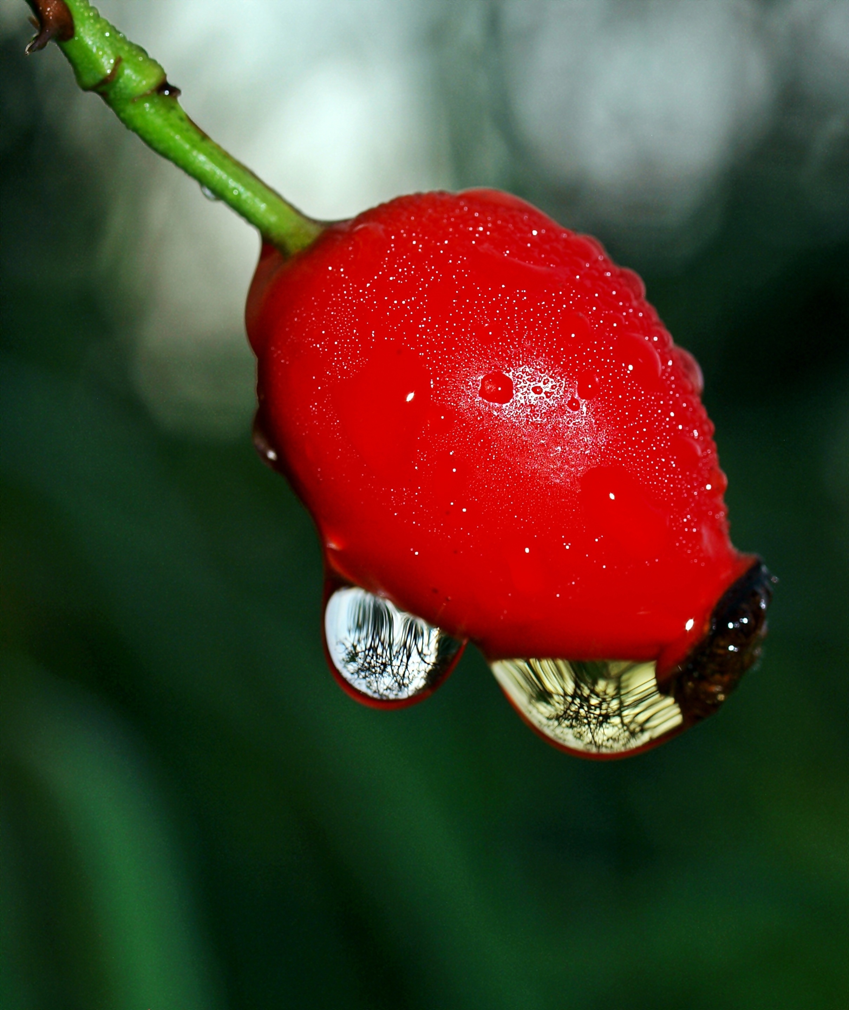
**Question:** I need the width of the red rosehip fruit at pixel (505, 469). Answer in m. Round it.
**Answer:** roughly 0.01 metres

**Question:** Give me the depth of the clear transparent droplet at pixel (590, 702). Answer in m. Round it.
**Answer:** I'd say 0.04 metres.

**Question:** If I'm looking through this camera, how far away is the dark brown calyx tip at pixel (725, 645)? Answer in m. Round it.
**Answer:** Estimated at 0.04 metres.

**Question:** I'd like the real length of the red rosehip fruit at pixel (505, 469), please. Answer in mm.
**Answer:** Probably 17 millimetres.

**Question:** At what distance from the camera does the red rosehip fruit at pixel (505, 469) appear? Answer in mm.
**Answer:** 41 millimetres, roughly.

